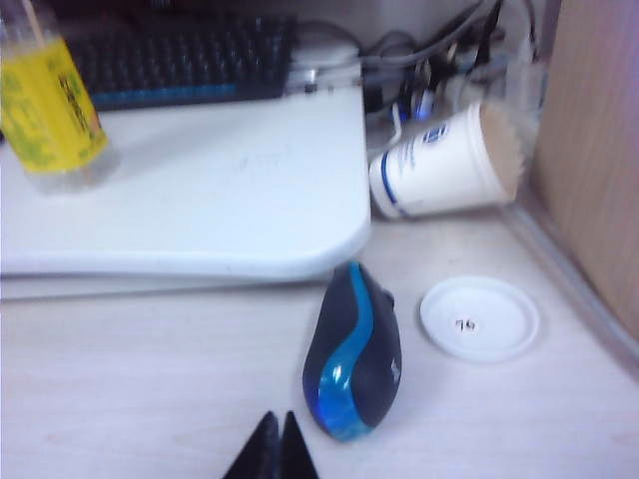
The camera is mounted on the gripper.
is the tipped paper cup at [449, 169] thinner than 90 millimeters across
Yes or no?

yes

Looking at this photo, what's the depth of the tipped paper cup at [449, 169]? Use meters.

0.311 meters

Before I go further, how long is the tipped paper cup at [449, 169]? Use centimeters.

11.1 centimeters

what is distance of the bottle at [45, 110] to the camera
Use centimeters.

31.5 centimeters

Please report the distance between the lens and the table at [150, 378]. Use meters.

0.278 meters

